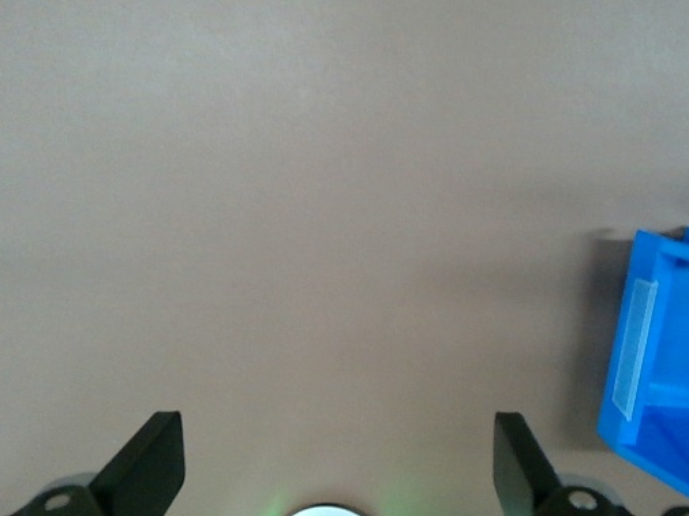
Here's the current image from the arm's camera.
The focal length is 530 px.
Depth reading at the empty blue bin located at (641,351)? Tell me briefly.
51.7 cm from the camera.
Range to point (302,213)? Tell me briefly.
Roughly 59.0 cm.
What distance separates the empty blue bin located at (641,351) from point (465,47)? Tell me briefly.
It's about 35.6 cm.
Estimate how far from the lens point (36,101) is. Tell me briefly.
59.2 cm from the camera.
